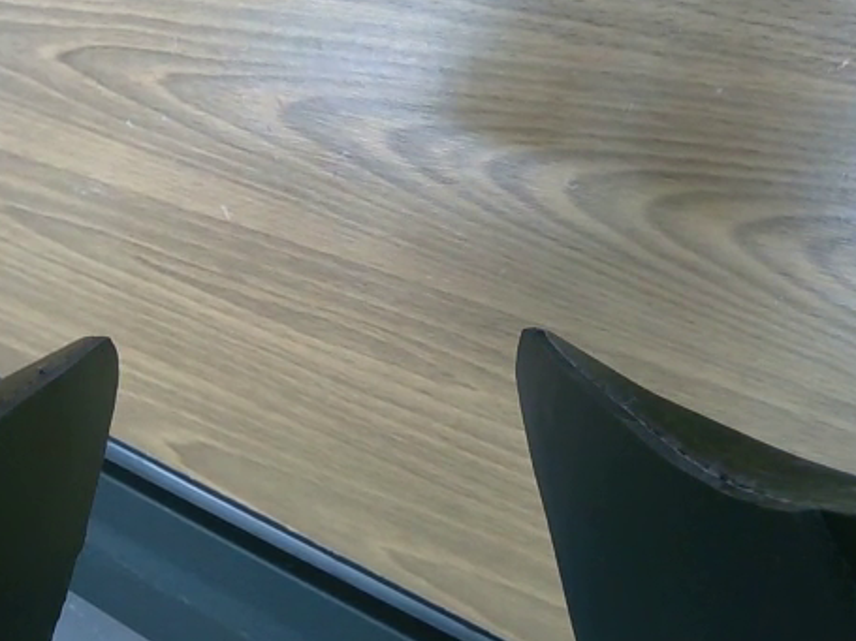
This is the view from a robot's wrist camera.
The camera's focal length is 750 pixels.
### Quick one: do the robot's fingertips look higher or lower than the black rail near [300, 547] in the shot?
Higher

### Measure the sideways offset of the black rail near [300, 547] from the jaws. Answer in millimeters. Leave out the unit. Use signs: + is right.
-12

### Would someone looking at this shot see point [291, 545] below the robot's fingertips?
Yes

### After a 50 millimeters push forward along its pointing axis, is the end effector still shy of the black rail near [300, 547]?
No

